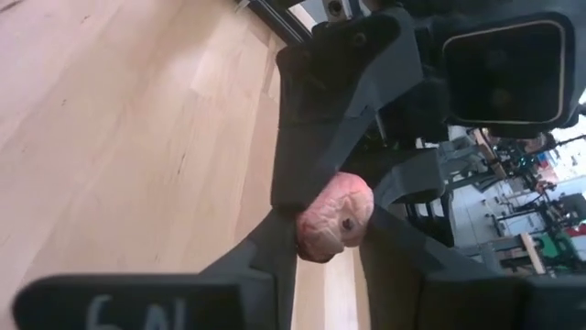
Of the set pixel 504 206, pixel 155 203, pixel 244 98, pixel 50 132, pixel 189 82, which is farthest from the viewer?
pixel 504 206

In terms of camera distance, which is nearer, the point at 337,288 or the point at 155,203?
the point at 155,203

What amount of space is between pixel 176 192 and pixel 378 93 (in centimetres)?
21.9

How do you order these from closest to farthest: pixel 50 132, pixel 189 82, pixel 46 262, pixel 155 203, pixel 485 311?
1. pixel 485 311
2. pixel 46 262
3. pixel 50 132
4. pixel 155 203
5. pixel 189 82

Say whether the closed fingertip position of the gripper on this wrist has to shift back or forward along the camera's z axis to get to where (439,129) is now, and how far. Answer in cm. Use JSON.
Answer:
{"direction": "forward", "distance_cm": 5.4}

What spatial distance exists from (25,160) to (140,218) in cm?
8.6

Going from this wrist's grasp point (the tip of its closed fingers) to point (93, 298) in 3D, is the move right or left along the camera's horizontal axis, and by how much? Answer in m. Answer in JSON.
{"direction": "left", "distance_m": 0.034}

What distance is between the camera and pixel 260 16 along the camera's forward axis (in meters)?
0.516

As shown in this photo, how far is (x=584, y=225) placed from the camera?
2943mm

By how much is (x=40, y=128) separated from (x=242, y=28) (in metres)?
0.321

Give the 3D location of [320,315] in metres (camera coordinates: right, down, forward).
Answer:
(0.035, 0.183, 0.356)

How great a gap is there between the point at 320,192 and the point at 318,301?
308 millimetres

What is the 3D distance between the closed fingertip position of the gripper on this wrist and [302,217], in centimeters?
1.6

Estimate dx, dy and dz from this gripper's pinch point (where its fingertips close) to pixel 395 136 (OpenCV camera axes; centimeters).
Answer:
(4.7, -3.4, 5.8)

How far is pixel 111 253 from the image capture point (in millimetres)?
217

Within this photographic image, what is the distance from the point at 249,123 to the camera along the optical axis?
385 mm

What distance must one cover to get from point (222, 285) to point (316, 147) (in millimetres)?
83

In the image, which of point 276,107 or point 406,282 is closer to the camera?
point 406,282

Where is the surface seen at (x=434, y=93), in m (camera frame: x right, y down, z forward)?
(0.075, -0.037, 0.156)

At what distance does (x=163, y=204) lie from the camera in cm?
26.5

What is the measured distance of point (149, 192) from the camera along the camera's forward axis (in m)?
0.259

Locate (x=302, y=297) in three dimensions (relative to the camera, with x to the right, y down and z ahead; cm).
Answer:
(1.2, 15.6, 34.6)

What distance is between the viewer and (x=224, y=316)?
1.42 inches

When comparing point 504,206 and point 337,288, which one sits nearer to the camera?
point 337,288

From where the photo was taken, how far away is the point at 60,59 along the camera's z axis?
0.787ft

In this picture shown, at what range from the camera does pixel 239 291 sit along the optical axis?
0.113 feet
